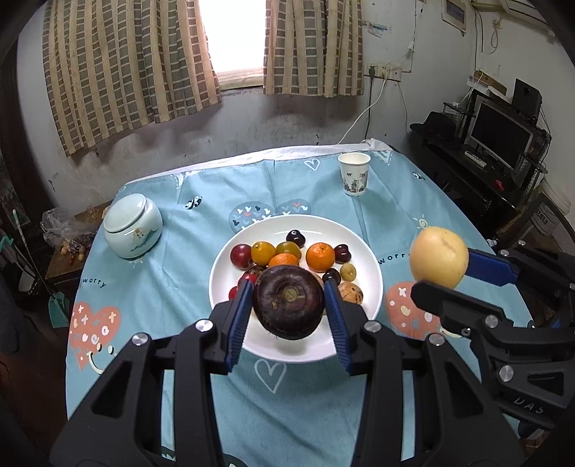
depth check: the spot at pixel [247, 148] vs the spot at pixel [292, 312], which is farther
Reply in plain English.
The spot at pixel [247, 148] is more distant.
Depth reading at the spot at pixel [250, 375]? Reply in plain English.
I'd say 9.4 inches.
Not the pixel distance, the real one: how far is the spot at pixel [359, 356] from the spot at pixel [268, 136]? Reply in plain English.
Estimated: 43.8 inches.
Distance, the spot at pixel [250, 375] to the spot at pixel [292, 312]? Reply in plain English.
About 8.0 inches, straight-line.
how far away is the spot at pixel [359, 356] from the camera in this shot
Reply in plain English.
It's about 2.6 inches away.
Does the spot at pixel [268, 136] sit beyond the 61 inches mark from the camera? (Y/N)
N
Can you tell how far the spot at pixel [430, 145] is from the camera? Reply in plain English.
The spot at pixel [430, 145] sits about 40.1 inches away.
